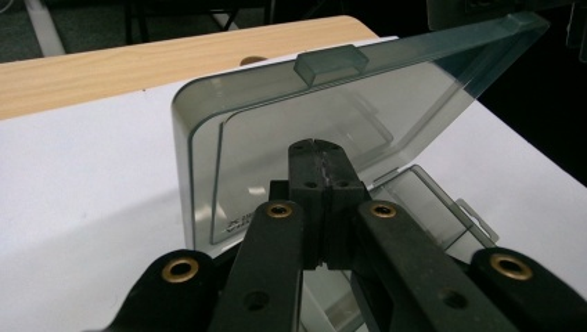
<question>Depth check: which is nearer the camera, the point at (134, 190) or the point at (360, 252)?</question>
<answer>Looks like the point at (360, 252).</answer>
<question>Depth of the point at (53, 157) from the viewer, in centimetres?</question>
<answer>Roughly 22.7 cm from the viewpoint.</answer>
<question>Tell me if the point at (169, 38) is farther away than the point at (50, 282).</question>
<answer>yep</answer>
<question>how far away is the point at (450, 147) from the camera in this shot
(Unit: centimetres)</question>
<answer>That's 34.6 cm.</answer>
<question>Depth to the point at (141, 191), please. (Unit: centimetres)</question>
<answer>22.8 cm, roughly.</answer>
